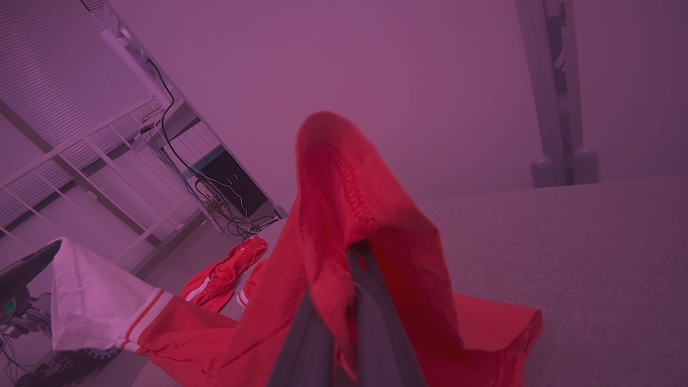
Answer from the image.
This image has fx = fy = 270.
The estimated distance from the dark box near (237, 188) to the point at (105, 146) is 1.01 m.
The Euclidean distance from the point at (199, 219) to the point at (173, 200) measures 0.25 m.
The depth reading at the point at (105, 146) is 1.81 m.
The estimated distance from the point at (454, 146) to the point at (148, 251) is 2.38 m.
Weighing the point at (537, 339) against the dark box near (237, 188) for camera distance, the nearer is the point at (537, 339).
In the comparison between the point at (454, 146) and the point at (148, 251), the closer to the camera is the point at (454, 146).
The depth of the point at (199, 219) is 2.27 m.
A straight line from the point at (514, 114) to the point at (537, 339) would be 0.46 m long.
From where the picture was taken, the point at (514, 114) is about 0.50 m away.
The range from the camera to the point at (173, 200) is 2.17 m.
